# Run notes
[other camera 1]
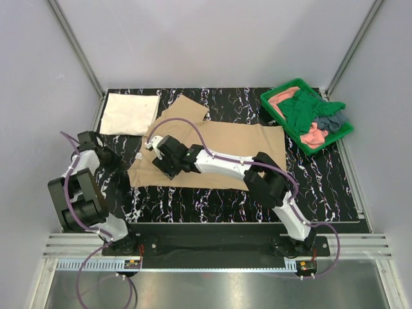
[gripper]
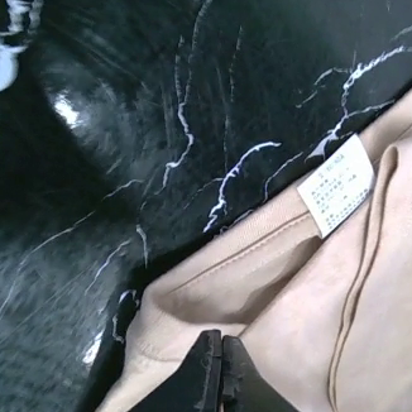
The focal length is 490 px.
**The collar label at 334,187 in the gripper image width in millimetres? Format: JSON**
{"estimate_mm": 29}

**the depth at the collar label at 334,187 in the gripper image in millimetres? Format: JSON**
{"estimate_mm": 184}

